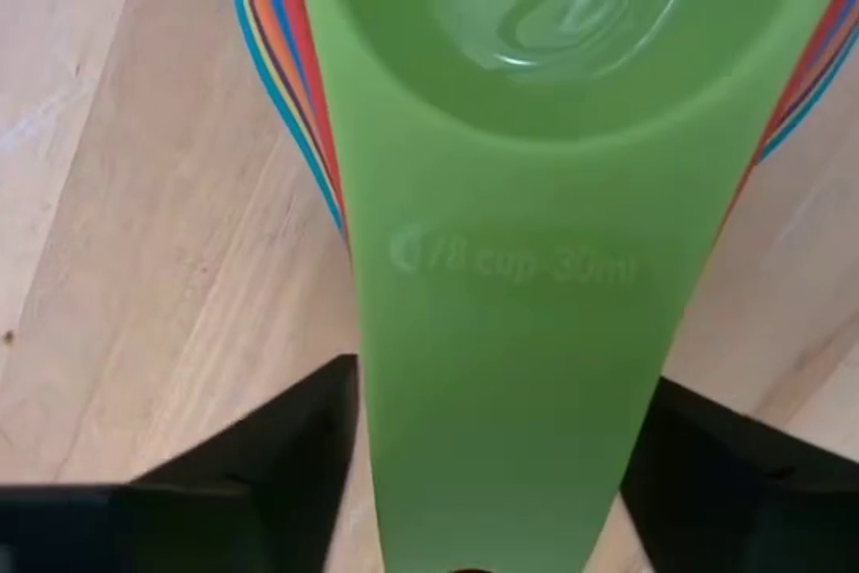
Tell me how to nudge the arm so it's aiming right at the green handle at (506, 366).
0.0 centimetres to the right / 2.3 centimetres up
